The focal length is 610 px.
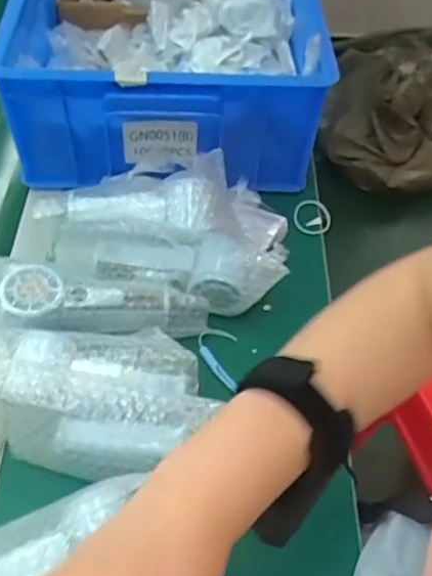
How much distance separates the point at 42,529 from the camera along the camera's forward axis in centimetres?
43.0

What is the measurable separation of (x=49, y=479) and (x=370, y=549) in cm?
25.7

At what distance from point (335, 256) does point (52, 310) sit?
1.425 m

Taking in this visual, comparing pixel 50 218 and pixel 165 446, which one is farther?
pixel 50 218

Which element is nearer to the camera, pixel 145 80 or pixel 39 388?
pixel 39 388

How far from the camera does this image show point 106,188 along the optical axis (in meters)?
0.607

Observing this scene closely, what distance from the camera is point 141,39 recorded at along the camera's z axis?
0.770 m

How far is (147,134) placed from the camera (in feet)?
2.095

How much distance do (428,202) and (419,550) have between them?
153.4 cm

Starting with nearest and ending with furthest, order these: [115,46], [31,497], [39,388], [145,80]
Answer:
[39,388] < [31,497] < [145,80] < [115,46]

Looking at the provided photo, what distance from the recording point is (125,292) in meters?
0.562

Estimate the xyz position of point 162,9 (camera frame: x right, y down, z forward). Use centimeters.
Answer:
(-6.8, -35.2, 74.6)

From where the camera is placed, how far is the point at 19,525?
443mm

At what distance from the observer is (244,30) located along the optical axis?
71.6cm

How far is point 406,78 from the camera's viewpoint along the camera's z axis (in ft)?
5.798

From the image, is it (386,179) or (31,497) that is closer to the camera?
(31,497)

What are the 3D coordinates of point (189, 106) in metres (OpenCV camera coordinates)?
(-0.026, -0.179, 0.589)

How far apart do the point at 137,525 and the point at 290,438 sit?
0.086m

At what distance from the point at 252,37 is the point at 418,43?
1.421m

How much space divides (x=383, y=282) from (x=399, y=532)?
19.8 centimetres

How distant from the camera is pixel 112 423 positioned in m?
0.461

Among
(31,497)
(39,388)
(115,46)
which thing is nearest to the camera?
(39,388)

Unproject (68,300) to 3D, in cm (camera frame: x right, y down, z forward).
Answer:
(-13.3, 1.1, 54.4)
